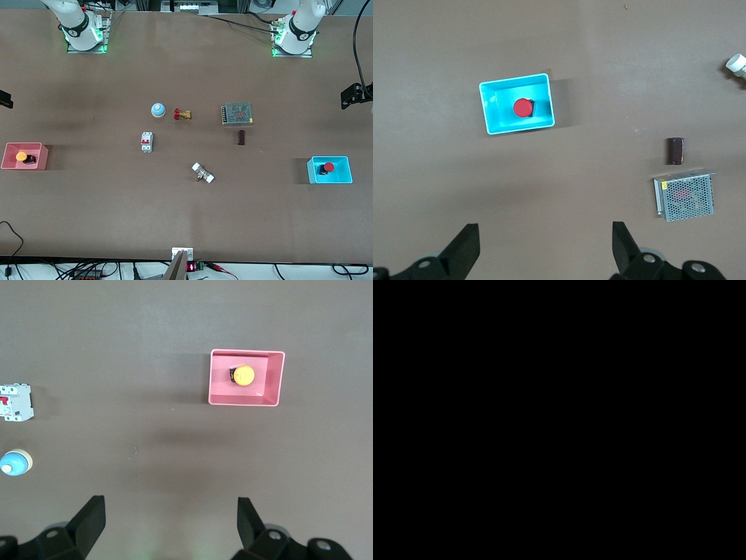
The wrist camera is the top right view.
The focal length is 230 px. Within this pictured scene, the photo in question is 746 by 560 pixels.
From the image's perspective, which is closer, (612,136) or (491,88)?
(491,88)

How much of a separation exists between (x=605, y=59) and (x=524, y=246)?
0.504 metres

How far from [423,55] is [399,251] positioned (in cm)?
50.9

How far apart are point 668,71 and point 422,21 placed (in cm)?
57.8

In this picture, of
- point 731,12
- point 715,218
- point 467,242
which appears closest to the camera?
point 467,242

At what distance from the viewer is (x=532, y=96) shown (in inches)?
20.98

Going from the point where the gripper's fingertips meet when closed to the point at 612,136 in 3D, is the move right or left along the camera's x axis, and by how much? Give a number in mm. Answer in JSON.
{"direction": "right", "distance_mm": 132}

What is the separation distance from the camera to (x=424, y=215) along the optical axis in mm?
580

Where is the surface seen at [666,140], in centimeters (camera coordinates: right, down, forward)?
(25.1, -0.5, 53.6)

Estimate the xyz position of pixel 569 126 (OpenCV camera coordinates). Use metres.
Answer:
(0.020, -0.037, 0.539)

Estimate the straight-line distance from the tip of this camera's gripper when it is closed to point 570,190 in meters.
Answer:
0.401

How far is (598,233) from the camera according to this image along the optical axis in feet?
1.879

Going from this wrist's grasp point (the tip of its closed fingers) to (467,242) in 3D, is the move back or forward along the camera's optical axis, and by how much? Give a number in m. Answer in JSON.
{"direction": "back", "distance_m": 0.033}

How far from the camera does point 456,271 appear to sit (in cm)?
11.7

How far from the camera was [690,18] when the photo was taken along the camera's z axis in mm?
499

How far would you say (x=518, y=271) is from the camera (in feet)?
1.949

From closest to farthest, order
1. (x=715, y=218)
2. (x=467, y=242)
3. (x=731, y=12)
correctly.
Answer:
(x=467, y=242)
(x=731, y=12)
(x=715, y=218)

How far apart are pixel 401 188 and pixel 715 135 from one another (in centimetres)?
78.8

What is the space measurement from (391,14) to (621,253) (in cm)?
67.6

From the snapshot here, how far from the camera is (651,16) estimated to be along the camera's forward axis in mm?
501

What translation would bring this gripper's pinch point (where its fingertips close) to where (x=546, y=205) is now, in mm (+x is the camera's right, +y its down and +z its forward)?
(-26, 96, 403)

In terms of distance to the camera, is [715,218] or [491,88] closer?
[491,88]

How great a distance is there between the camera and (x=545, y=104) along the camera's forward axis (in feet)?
1.755

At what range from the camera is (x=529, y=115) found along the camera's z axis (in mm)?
491

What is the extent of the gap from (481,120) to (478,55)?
150 mm

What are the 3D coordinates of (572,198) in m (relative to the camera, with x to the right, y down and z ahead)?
(0.027, 0.141, 0.563)
